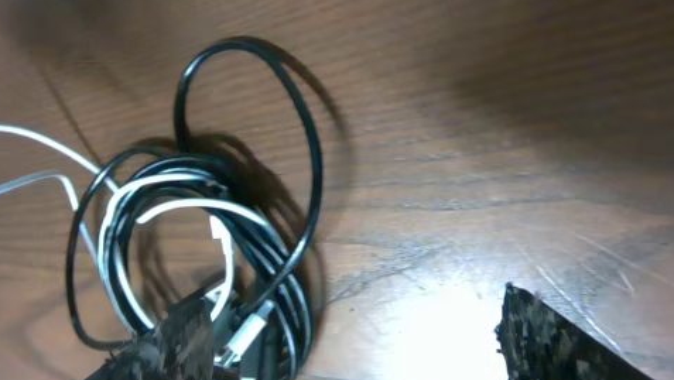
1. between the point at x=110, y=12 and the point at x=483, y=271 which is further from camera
The point at x=110, y=12.
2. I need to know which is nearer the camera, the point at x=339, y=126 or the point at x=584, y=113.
The point at x=584, y=113.
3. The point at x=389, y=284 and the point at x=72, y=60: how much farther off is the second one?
Approx. 7.0 centimetres.
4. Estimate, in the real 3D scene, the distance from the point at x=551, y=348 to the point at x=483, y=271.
Approx. 10.2 centimetres.
